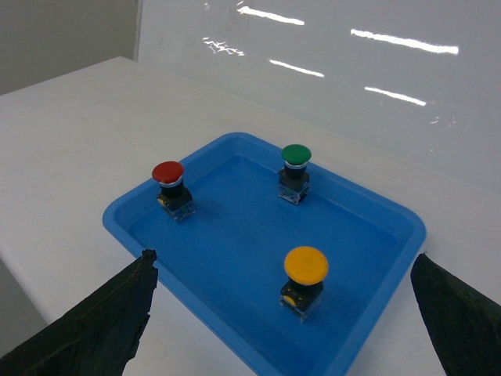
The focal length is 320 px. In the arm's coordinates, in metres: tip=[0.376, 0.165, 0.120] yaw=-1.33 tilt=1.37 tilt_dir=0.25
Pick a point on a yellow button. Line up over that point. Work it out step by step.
Yellow button: at (306, 264)
Spot straight below the gripper: below the picture
Offset right in the picture ≈ 0.032 m
Offset up in the picture ≈ 0.104 m
Picture right, in the arm's axes = (cos(yaw), sin(yaw)) = (cos(-1.33), sin(-1.33)) = (0.238, -0.971)
Picture up, in the arm's axes = (-sin(yaw), cos(yaw)) = (0.971, 0.238)
Move = offset right × picture right + offset up × picture up = 0.032 × (0.238, -0.971) + 0.104 × (0.971, 0.238) = (0.109, -0.006) m
Target = tip + move = (0.376, 0.165) + (0.109, -0.006) = (0.485, 0.159) m
Length of the move = √(0.109² + (-0.006)²) = 0.109 m
Lined up to begin with (within 0.02 m)? 0.109 ≥ 0.02, so no
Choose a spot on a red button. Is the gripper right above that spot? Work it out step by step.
Red button: at (169, 171)
Spot straight below the gripper: below the picture
Offset right in the picture ≈ -0.116 m
Offset up in the picture ≈ 0.236 m
Picture right, in the arm's axes = (cos(yaw), sin(yaw)) = (cos(-1.33), sin(-1.33)) = (0.238, -0.971)
Picture up, in the arm's axes = (-sin(yaw), cos(yaw)) = (0.971, 0.238)
Move = offset right × picture right + offset up × picture up = -0.116 × (0.238, -0.971) + 0.236 × (0.971, 0.238) = (0.202, 0.169) m
Target = tip + move = (0.376, 0.165) + (0.202, 0.169) = (0.578, 0.334) m
Length of the move = √(0.202² + 0.169²) = 0.263 m
Lined up (within 0.02 m)? 0.263 ≥ 0.02, so no
